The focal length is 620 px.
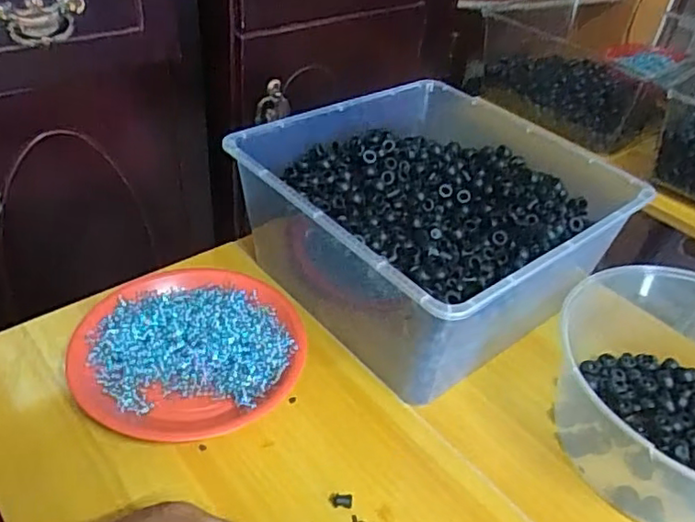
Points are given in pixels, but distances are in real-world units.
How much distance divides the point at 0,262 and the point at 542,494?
627 mm

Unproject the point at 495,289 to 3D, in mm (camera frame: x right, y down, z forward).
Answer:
(107, 20, 449)

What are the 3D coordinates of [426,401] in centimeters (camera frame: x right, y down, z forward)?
(6.8, 12.2, 53.7)

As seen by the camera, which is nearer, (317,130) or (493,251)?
(493,251)

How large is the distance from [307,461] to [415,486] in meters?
0.086

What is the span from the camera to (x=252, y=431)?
50.5 centimetres

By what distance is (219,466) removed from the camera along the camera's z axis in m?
0.482

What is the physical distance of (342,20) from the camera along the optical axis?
82.2cm

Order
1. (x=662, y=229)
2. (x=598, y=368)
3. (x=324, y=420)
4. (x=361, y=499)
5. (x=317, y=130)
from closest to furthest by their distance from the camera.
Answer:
(x=361, y=499) < (x=324, y=420) < (x=598, y=368) < (x=317, y=130) < (x=662, y=229)

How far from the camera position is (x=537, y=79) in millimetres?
1083

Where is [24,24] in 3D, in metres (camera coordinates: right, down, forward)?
(-0.309, -0.226, 0.590)

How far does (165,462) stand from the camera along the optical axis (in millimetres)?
482

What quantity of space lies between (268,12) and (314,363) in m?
0.436

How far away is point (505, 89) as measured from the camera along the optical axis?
41.34 inches

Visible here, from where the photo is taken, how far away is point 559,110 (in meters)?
1.027

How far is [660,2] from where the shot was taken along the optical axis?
5.755ft

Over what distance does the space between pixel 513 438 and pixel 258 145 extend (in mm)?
366

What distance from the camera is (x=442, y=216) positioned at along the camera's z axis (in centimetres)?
64.5

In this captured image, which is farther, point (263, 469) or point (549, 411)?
point (549, 411)

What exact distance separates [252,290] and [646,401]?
37.3 centimetres

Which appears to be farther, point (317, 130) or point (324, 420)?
point (317, 130)

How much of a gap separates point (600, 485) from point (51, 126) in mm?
652

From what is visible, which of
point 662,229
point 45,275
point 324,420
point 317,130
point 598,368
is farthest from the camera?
point 662,229
